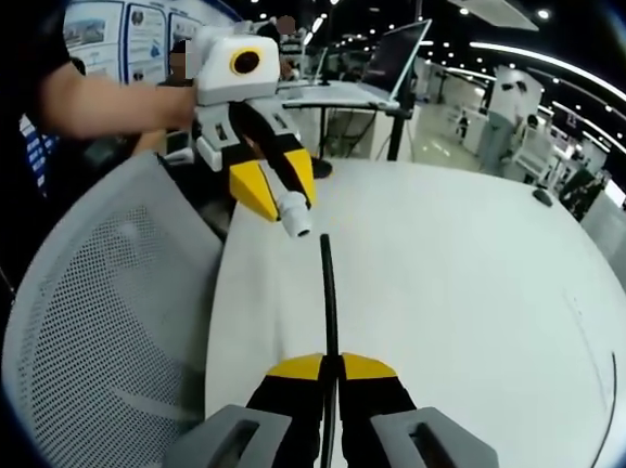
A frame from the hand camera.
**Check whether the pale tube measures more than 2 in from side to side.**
no

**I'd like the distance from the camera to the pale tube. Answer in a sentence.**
The camera's distance to the pale tube comes out to 6 in.

